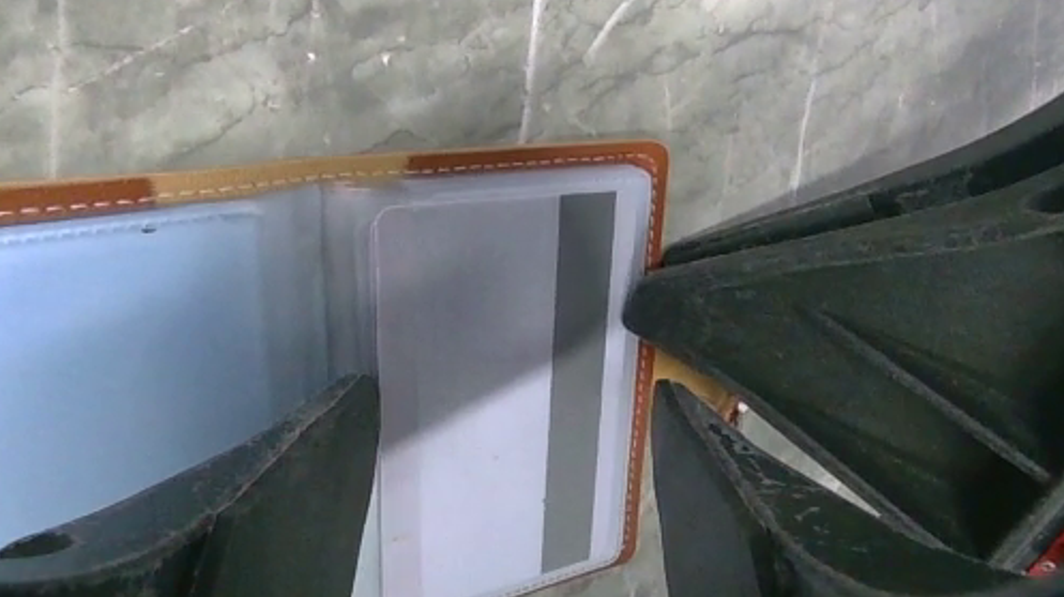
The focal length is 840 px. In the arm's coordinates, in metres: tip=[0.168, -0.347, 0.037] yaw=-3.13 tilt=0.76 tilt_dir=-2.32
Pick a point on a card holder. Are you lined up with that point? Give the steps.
Card holder: at (63, 362)
Going straight down, the gripper lands at: (496, 363)
Offset right in the picture ≈ -0.073 m
Offset up in the picture ≈ 0.015 m
Picture right, in the arm's axes = (cos(yaw), sin(yaw)) = (cos(-3.13), sin(-3.13)) = (-1.000, -0.012)
Picture up, in the arm's axes = (-sin(yaw), cos(yaw)) = (0.012, -1.000)
Move = offset right · picture right + offset up · picture up = -0.073 · (-1.000, -0.012) + 0.015 · (0.012, -1.000) = (0.073, -0.014) m
Target = tip + move = (0.168, -0.347) + (0.073, -0.014) = (0.241, -0.361) m
Length of the move = √(0.073² + (-0.014)²) = 0.074 m
Lined up (within 0.02 m)? 0.074 ≥ 0.02, so no
